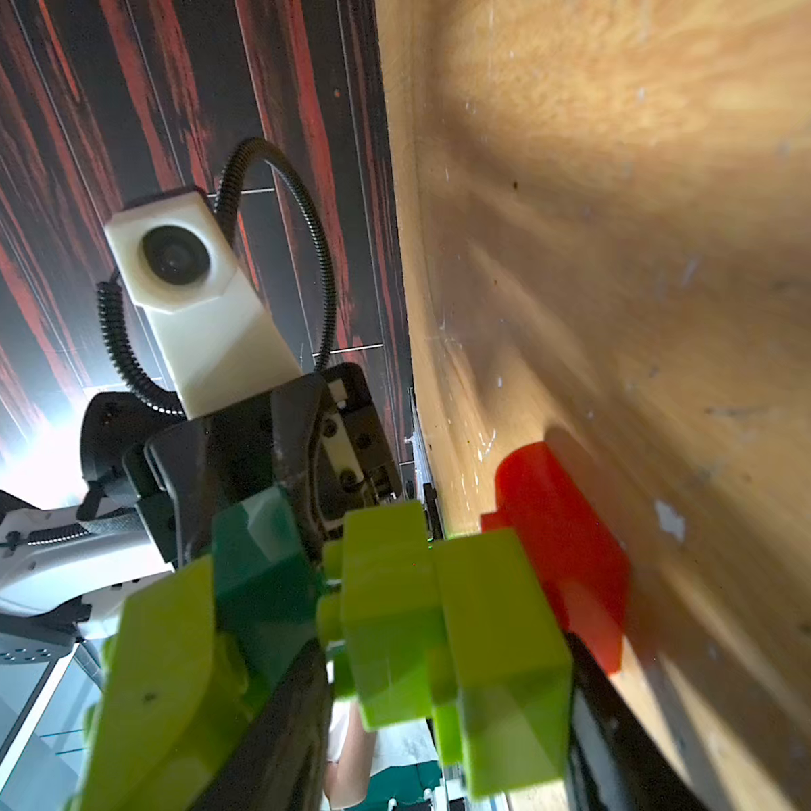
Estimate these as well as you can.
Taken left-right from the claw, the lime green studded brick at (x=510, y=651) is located 0.013 m to the right.
